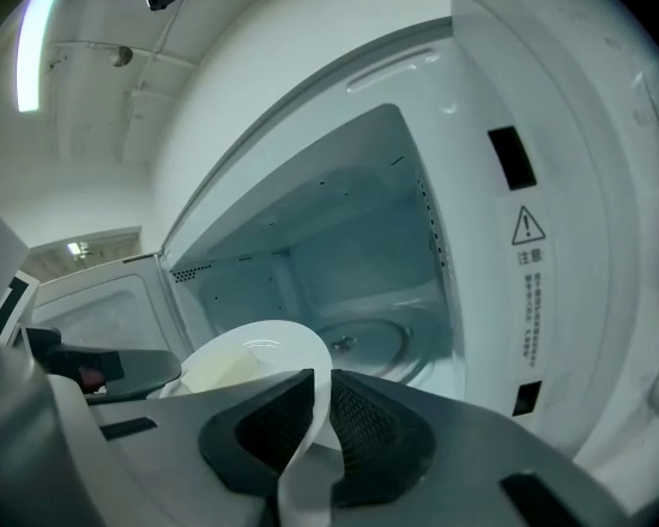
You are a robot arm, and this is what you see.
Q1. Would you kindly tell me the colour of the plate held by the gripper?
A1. The plate is white.

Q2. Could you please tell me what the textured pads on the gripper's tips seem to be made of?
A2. They seem to be made of a dark rubber or similar soft plastic.

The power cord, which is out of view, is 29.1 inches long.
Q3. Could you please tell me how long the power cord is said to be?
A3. 29.1 inches.

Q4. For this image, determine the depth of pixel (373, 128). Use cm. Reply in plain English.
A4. It's roughly 6.5 centimeters from the lens.

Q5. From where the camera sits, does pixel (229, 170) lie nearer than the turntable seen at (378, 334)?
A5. Yes

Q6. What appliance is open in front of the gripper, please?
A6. A microwave oven.

